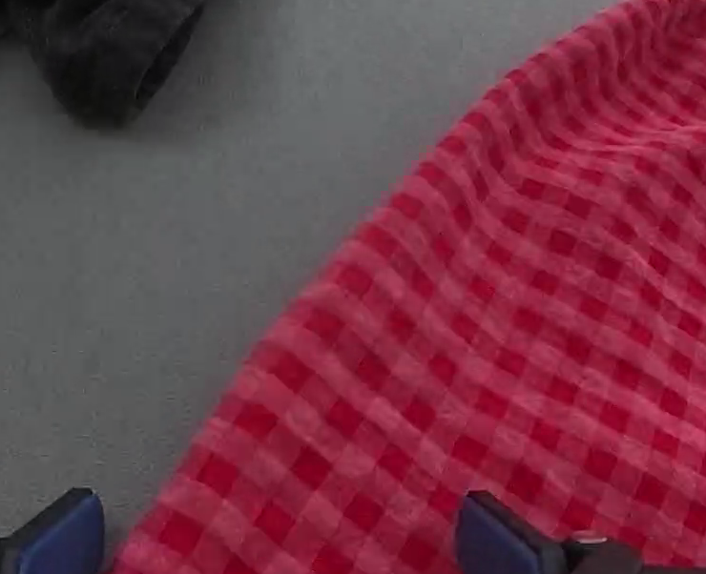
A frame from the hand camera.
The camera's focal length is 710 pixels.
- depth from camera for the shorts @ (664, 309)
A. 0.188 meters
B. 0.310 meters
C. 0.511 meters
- A
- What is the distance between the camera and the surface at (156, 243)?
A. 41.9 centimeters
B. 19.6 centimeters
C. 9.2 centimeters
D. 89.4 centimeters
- B
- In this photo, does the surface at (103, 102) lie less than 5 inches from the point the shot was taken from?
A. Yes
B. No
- B
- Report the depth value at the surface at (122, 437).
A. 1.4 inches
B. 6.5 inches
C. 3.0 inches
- B
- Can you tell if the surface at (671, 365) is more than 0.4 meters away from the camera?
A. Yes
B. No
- B
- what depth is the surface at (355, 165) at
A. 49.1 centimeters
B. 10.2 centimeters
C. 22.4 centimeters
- C
